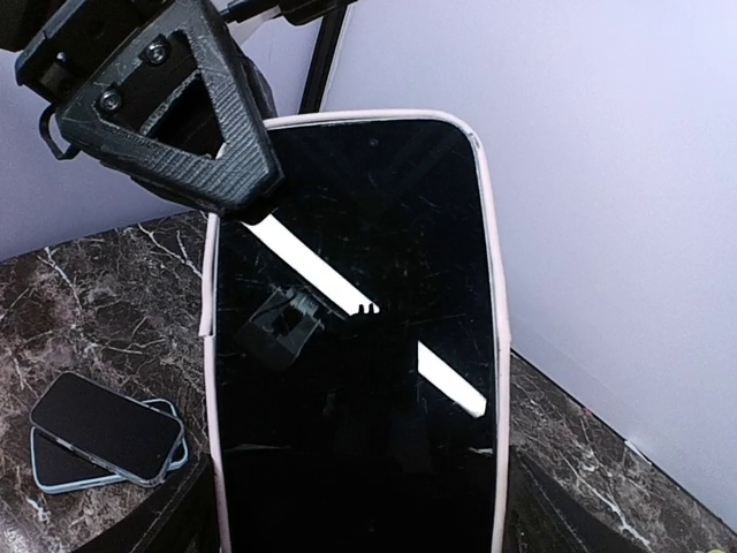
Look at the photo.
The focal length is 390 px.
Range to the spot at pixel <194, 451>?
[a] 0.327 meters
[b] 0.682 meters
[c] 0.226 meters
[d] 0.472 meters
a
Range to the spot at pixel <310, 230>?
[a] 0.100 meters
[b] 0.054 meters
a
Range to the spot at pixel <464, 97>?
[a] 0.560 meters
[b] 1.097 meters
a
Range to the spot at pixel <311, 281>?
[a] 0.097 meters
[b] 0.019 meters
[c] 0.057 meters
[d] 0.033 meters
a
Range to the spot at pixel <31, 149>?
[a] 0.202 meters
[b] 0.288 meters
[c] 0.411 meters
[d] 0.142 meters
c
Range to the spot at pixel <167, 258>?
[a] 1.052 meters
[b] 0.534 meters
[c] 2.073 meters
b
